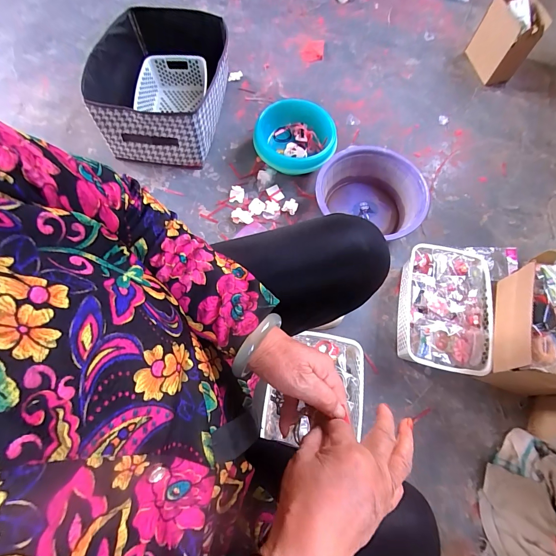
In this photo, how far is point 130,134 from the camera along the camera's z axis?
0.90 meters

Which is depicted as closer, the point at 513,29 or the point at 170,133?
the point at 170,133

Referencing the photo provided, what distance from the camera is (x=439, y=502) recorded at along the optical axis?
0.67 m

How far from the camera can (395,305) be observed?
2.739 ft

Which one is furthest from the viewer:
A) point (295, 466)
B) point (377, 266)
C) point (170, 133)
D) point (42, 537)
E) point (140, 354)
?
point (170, 133)

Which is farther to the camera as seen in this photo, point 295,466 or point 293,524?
point 295,466

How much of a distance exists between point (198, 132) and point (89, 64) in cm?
40.1

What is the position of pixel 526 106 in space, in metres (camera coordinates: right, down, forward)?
(0.850, -0.584, 1.069)

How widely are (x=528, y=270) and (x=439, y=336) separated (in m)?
0.22

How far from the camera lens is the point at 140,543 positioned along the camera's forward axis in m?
0.17

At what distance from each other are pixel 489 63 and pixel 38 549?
4.860 feet

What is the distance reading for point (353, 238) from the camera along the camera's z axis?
1.229ft

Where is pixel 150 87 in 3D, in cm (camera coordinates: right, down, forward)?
(-44.3, -66.5, 109.9)

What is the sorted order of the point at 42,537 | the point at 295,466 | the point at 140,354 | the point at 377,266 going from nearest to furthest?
the point at 42,537 < the point at 140,354 < the point at 295,466 < the point at 377,266

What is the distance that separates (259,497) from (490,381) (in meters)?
0.66

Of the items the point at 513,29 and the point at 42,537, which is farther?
the point at 513,29

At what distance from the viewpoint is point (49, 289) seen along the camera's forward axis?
168 mm

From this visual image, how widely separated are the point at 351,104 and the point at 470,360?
89.0 centimetres

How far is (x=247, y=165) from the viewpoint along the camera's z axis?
97.2cm

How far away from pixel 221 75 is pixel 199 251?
83.3 centimetres

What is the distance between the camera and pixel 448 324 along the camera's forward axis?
716mm

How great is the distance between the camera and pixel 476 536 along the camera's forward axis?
2.159 feet

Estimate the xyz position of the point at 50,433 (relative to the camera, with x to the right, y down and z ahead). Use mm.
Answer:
(-108, 74, 149)
